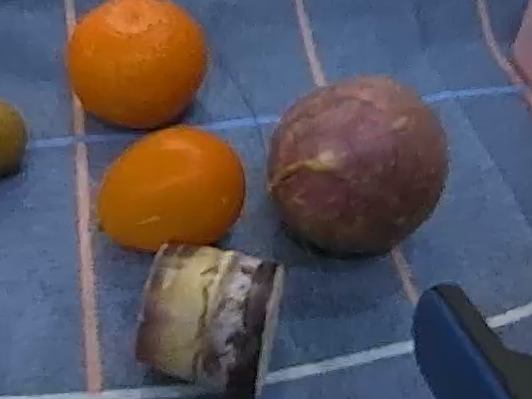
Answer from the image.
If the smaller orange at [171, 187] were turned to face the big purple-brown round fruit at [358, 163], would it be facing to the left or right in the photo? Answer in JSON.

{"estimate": "right"}

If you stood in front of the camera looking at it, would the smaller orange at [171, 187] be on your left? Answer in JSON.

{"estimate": "no"}

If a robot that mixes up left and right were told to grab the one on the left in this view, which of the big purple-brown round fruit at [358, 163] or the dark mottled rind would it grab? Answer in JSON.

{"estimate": "the big purple-brown round fruit"}

